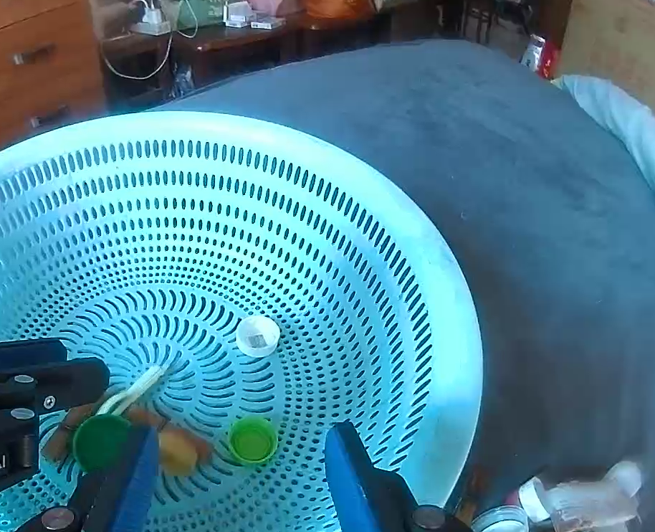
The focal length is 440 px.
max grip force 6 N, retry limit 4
Input: How far from the big light-blue perforated basket @ (385, 236) is the white cap @ (258, 336)? Tell me briefly.
Output: 10.8 cm
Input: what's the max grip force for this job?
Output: 6 N
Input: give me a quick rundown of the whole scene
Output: A big light-blue perforated basket holds a few small items, including a white cap, green round pieces and some brown and tan objects. Gripper fingers with blue pads reach in from the bottom edge. Clear and white containers lie outside the basket at the lower right, and wooden furniture with a white cable is in the background.
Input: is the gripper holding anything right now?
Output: Doesn't look like it
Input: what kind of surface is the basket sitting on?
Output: It's on a broad dark grey-blue surface that looks covered in fabric.
